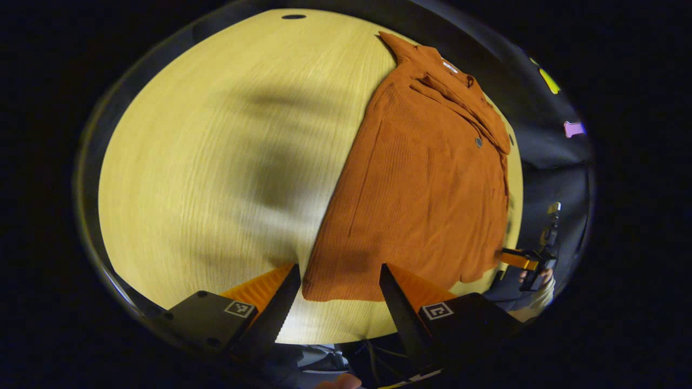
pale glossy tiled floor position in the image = not in frame
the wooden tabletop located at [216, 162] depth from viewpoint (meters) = 0.137
